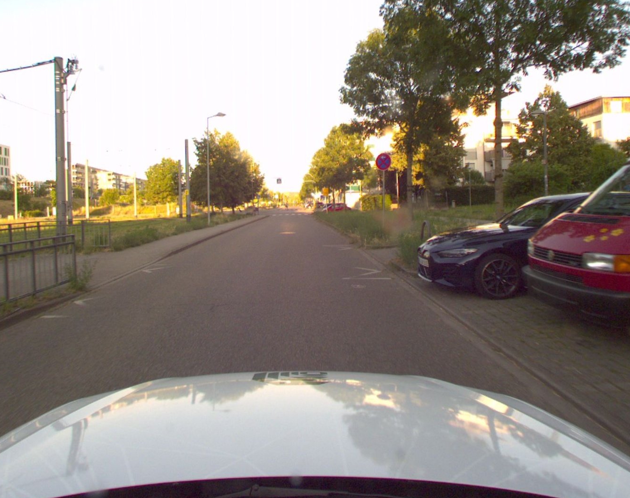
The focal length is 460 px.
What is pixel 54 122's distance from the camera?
13.9 m

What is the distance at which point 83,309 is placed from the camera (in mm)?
6955

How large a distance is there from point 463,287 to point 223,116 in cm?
2534

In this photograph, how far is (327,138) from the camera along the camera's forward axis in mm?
41806

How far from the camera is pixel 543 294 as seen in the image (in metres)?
5.29

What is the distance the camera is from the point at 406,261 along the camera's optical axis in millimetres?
10067

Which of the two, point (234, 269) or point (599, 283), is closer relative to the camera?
point (599, 283)

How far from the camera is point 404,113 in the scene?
18.7m

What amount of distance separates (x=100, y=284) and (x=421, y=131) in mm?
12204

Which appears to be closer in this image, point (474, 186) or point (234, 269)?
point (234, 269)

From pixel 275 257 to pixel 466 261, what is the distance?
6.33 metres

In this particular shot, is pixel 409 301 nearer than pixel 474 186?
Yes

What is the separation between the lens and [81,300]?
768cm

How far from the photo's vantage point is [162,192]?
6383 cm

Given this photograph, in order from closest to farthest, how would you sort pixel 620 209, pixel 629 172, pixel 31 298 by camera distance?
pixel 620 209 → pixel 629 172 → pixel 31 298

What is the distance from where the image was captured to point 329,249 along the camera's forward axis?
14.4 m

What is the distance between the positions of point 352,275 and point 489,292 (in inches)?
124

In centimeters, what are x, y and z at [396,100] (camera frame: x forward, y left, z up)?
(1982, -354, 644)

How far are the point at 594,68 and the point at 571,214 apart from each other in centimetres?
680

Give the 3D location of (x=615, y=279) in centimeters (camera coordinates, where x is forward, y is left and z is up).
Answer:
(446, -273, -25)

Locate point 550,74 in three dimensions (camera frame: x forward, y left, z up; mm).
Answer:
(11055, -5627, 4145)

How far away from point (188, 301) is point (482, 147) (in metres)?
62.9

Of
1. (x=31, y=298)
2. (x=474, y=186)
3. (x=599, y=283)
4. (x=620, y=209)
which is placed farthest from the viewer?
(x=474, y=186)
